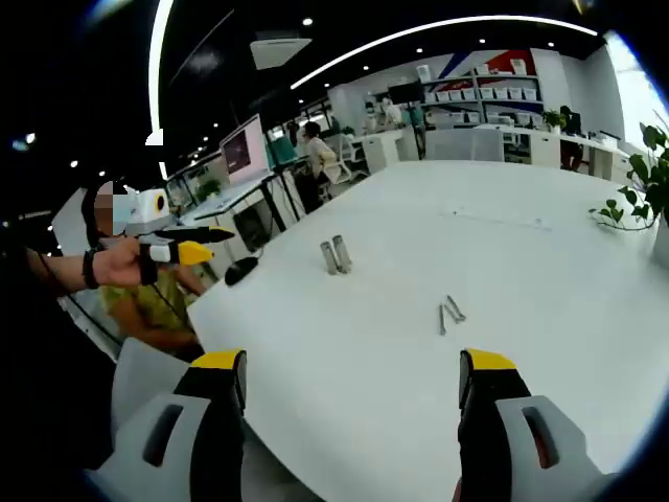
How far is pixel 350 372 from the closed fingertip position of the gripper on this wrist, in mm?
138

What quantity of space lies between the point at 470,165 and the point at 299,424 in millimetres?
1015

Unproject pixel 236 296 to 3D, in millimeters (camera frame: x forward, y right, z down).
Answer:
(423, -231, 87)

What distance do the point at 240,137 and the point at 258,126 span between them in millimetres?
122

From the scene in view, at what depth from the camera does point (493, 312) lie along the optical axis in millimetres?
246

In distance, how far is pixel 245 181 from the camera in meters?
0.730

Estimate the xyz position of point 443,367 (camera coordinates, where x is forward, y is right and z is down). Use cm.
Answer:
(21.1, 11.1, 12.7)

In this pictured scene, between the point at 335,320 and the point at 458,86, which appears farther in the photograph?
the point at 458,86

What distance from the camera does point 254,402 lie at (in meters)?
0.221

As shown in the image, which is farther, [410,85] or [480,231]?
[410,85]

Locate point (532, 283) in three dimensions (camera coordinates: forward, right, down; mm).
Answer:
(254, 293, 45)

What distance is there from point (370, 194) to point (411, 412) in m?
0.662

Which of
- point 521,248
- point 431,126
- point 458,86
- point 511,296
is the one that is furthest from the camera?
point 431,126

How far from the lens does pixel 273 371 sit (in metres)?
0.259

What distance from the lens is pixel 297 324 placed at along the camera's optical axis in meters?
0.325

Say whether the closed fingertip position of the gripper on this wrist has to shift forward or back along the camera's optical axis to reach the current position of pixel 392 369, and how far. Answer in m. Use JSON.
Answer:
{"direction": "forward", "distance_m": 0.103}

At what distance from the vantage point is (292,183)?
88.99 inches

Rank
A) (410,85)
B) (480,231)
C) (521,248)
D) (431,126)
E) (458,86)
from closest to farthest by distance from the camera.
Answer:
(521,248) → (480,231) → (410,85) → (458,86) → (431,126)

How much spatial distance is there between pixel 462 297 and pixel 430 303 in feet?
0.165

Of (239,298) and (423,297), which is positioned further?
(239,298)

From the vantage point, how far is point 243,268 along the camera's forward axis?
0.507 metres

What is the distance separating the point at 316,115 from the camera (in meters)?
4.651

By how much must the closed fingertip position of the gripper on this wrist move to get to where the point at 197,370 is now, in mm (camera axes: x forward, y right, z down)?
(-56, -68, -12)

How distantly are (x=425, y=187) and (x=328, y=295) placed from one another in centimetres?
50.6

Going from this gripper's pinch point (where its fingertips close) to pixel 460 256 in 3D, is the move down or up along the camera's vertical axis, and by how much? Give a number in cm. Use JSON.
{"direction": "up", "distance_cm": 5.9}

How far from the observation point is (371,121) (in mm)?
4401

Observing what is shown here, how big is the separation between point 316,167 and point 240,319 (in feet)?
7.486
